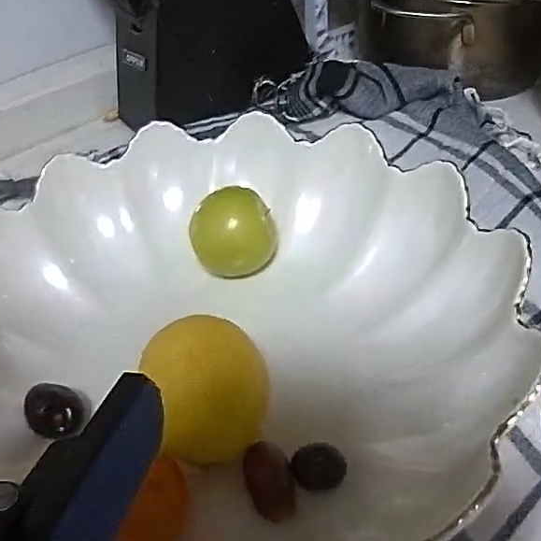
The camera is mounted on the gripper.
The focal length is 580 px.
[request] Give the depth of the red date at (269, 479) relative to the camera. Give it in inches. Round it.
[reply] approximately 8 in
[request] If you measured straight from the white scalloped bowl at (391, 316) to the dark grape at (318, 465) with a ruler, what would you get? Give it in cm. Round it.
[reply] approximately 10 cm
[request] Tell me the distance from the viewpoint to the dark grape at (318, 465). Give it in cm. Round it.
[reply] approximately 21 cm
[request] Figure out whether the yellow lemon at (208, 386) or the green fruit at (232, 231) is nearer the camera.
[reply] the yellow lemon
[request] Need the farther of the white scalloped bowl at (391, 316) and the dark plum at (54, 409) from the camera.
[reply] the white scalloped bowl
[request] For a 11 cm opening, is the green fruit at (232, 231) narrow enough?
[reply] yes
